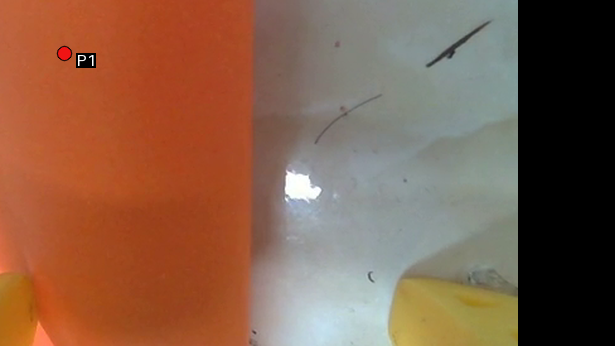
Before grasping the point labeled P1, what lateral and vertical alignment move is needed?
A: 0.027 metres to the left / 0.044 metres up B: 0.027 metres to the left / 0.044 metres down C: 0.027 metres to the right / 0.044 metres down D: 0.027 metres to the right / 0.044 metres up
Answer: A
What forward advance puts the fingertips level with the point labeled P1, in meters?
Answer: 0.013 metres
